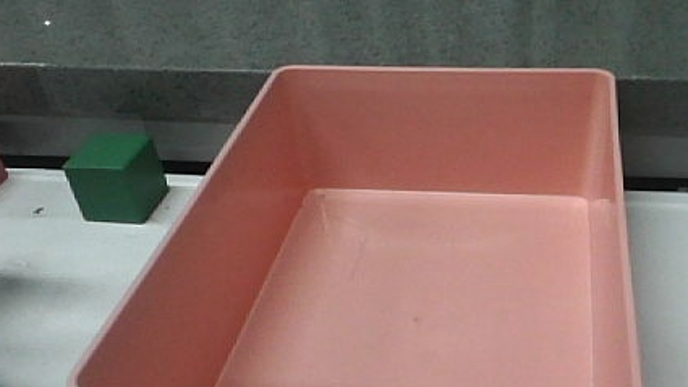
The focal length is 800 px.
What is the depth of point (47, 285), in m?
0.56
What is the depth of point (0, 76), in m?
0.62
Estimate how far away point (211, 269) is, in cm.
46.3
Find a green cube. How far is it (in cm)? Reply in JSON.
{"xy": [114, 172], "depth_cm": 58.0}
